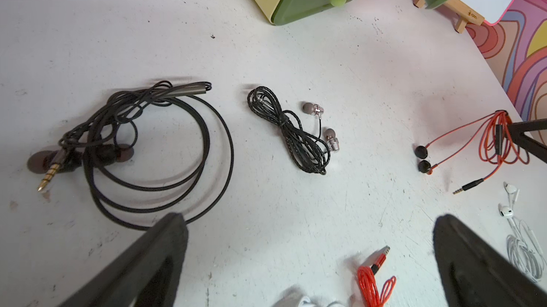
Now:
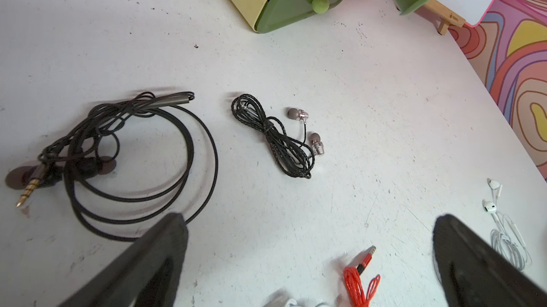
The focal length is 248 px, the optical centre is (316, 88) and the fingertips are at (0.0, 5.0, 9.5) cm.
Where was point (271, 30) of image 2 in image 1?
[287, 23]
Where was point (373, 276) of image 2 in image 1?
[388, 277]
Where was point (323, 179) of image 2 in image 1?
[338, 176]
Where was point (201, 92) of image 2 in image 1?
[218, 83]
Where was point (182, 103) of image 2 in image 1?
[198, 94]
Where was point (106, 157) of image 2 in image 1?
[124, 145]
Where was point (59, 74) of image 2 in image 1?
[79, 60]
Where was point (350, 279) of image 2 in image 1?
[365, 278]
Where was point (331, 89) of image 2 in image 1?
[346, 84]
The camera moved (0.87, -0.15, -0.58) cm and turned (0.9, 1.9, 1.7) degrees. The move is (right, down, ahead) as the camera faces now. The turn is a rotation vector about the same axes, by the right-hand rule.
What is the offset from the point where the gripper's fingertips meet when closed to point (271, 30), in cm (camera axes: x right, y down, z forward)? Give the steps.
Same point in image 1: (287, 23)
Lens distortion: small
Corrected for the turn = (287, 23) rotated by (-0.9, -1.9, -1.7) degrees = (277, 28)
Disparity in x = 277 - 271 = 6 px, too small to triangulate
Depth ≈ 30.7 cm
Right of the camera ≈ -5.5 cm
Down from the camera ≈ -6.7 cm
Offset = (right, down, depth) - fingertips = (-5.5, -6.7, 30.7) - (0.0, 5.0, 9.5) = (-5.5, -11.7, 21.2) cm
Is that point where the fingertips would close? no
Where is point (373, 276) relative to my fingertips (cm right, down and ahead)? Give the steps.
Same point in image 1: (388, 277)
Lens distortion: small, but non-square pixels can throw off triangulation
Depth ≈ 23.3 cm
Right of the camera ≈ 5.4 cm
Down from the camera ≈ 16.6 cm
Offset = (right, down, depth) - fingertips = (5.4, 16.6, 23.3) - (0.0, 5.0, 9.5) = (5.4, 11.6, 13.8) cm
Is that point where the fingertips would close? no
